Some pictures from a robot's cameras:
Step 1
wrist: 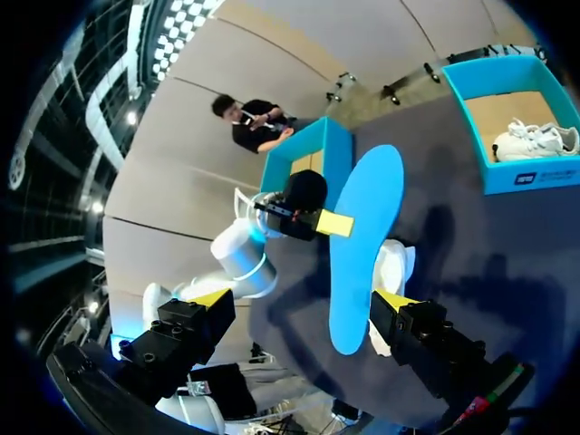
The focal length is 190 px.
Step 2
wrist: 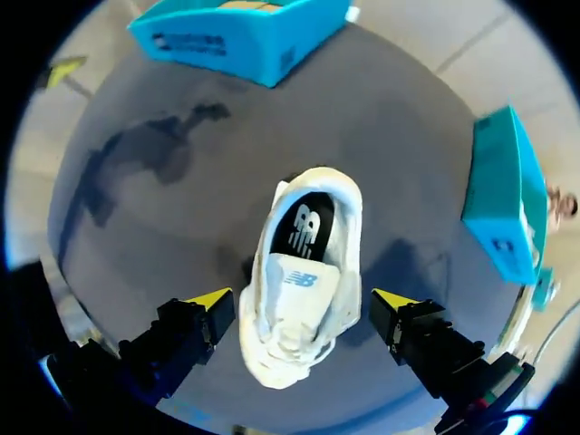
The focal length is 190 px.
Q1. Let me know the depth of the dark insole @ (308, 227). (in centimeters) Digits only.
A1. 17.8

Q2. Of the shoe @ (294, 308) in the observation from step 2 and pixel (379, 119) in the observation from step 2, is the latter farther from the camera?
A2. Yes

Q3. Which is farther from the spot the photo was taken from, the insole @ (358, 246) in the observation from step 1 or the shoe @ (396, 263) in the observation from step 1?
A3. shoe

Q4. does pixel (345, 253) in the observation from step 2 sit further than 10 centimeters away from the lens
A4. Yes

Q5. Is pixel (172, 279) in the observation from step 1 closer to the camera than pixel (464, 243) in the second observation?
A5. No

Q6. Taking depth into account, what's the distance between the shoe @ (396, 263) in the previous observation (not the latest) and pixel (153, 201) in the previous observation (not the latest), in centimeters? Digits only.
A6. 172.0

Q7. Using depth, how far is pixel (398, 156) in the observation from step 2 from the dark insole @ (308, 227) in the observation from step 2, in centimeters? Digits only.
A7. 20.0

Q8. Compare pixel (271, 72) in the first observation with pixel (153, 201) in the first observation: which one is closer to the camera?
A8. pixel (153, 201) in the first observation

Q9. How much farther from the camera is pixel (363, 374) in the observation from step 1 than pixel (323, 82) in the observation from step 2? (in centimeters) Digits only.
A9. 15.6

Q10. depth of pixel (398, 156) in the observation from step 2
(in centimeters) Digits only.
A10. 26.2

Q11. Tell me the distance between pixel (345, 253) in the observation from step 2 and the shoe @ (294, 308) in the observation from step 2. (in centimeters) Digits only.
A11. 6.6

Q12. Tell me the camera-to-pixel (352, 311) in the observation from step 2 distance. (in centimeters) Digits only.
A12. 14.4

